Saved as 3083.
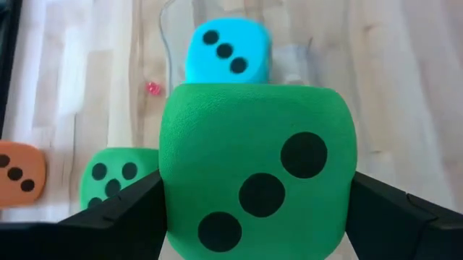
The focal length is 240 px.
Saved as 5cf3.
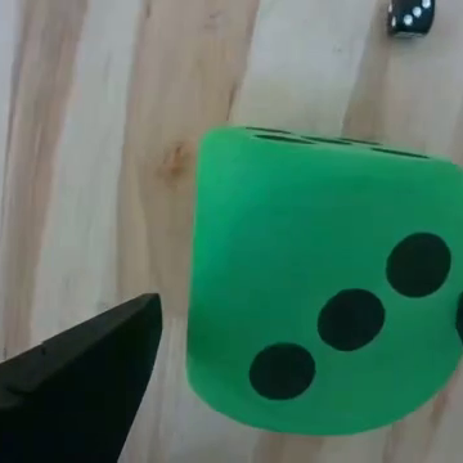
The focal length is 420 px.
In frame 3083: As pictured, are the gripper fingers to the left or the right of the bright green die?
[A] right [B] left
A
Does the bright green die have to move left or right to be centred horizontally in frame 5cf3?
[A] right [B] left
B
